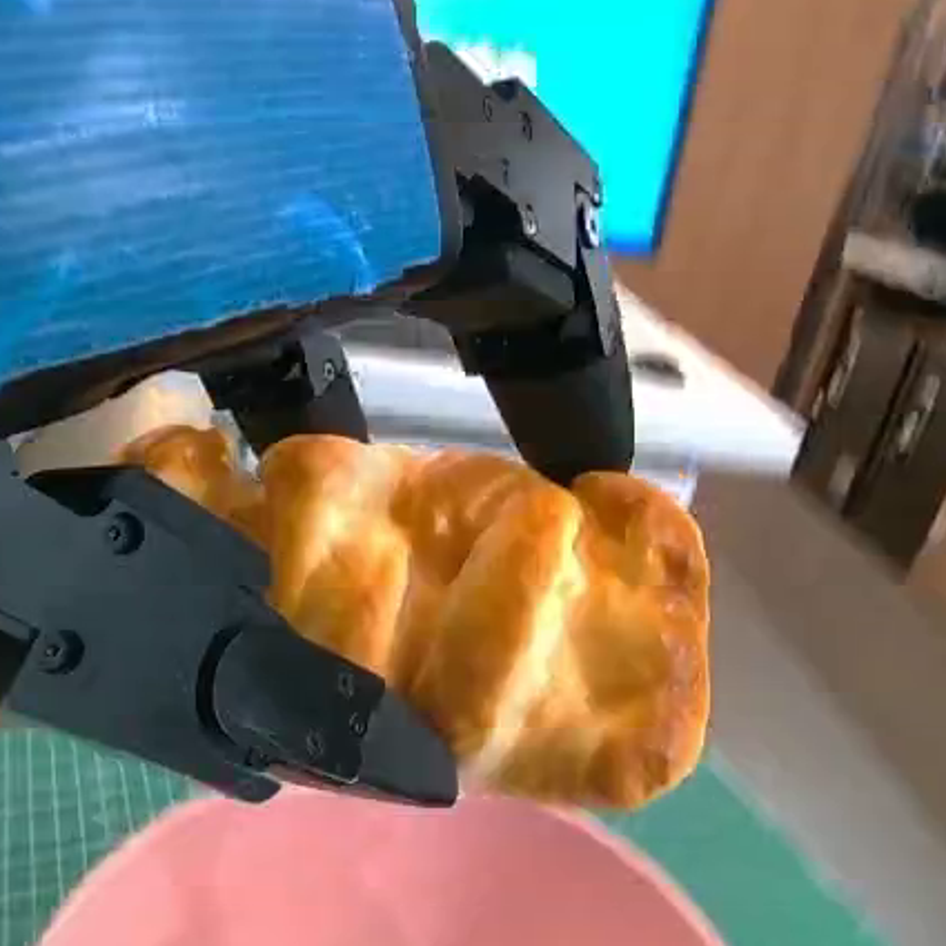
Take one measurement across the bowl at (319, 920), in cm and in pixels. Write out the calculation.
Physical span ≈ 19.2 cm
Opposite edges: (54, 919), (704, 919)
Span in pixels = 704 − 54 = 650 px
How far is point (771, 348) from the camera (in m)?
3.397
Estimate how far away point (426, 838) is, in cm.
31.7
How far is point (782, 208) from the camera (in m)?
3.187
